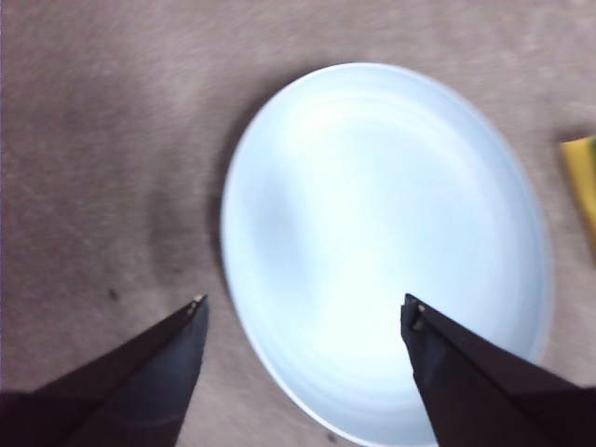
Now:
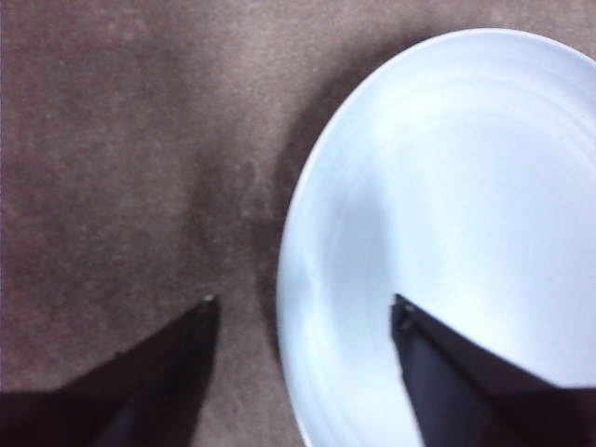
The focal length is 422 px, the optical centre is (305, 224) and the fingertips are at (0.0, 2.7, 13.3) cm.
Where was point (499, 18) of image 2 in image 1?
[374, 56]
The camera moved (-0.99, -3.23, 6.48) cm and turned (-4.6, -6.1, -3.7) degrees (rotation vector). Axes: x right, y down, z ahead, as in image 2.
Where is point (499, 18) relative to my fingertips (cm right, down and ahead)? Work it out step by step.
Match in image 1: (374, 56)
Lens distortion: small
Without the rotation = (374, 56) rotated by (4.6, 6.1, 3.7) degrees = (437, 17)
Parallax in x = 437 - 499 = -62 px
Pixels from centre = 437 - 305 = 132 px
Depth = (focal length * move right - pixels from centre * move ahead) / parallax = (422 * (-0.99) - 132 * 6.48) / (-62) = (-417.78 - 855.36) / (-62) = -1273.14 / (-62) = 20.5 cm
Right of the camera = (x - centre x) * depth / focal length = (499 - 305) * 20.5 / 422 = 9.4 cm
Down from the camera = (y - centre y) * depth / focal length = (18 - 224) * 20.5 / 422 = -10.0 cm
Offset = (right, down, depth) - fingertips = (9.4, -10.0, 20.5) - (0.0, 2.7, 13.3) = (9.4, -12.7, 7.2) cm
Between the fingers? no
